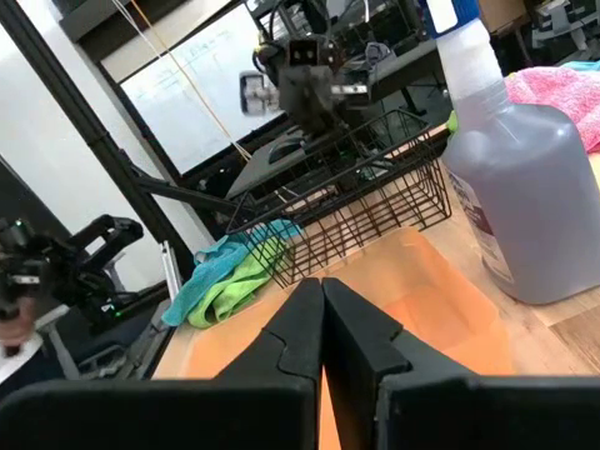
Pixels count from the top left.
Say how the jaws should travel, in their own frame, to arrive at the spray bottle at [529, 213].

15.7 centimetres to the right, 3.4 centimetres down, 17.1 centimetres forward

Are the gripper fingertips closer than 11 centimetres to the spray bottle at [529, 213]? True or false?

false

